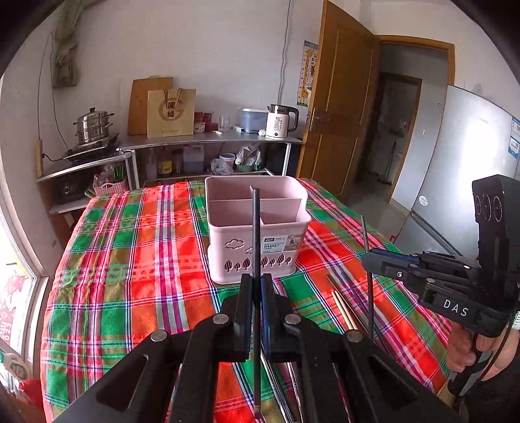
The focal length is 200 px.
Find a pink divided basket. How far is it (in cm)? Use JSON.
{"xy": [284, 216], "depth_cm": 31.6}
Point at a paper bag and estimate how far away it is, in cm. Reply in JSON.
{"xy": [170, 107], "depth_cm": 98.8}
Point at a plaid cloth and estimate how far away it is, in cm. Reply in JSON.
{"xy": [132, 273], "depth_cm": 28.4}
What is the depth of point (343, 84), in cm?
114.2
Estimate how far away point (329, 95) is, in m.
1.15
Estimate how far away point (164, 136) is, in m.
1.08
